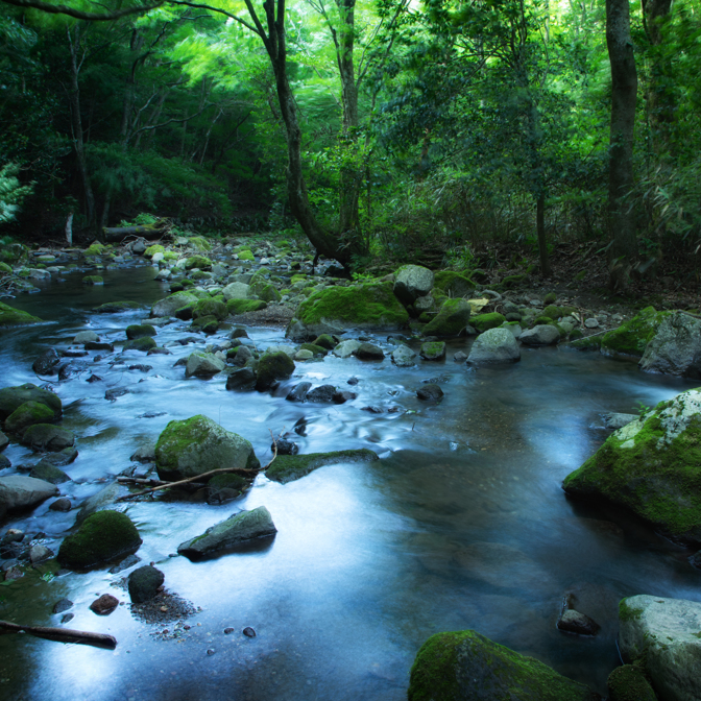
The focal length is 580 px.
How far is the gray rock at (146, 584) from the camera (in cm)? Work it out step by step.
Edges: (143, 565), (143, 602)
Physical size ~ 18.6 cm
Size in pixels = 602 - 565 = 37 px
Depth = focal length * physical size / size in pixels = 580 * 18.6 / 37 = 291.6 cm
